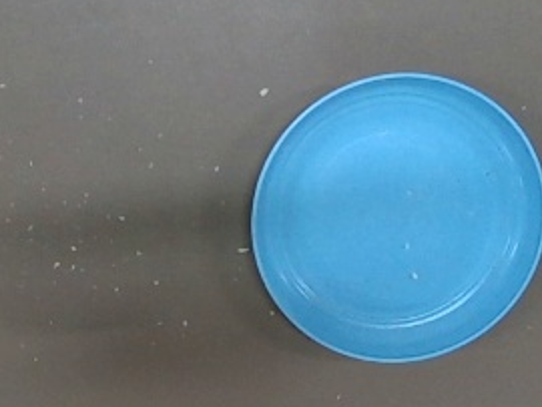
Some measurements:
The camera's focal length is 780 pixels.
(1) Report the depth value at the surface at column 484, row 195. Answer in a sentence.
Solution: Looking through the camera, the surface at column 484, row 195 is about 55.1 cm away.
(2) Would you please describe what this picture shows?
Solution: The picture shows an empty-looking round blue plate on a dark greyish-brown surface scattered with small pale specks.
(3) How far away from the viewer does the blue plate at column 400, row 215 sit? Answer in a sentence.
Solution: The blue plate at column 400, row 215 sits 55.0 cm from the camera.
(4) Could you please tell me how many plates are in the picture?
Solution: There is one plate.
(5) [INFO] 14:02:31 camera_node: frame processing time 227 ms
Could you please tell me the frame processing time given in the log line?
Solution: 227 ms
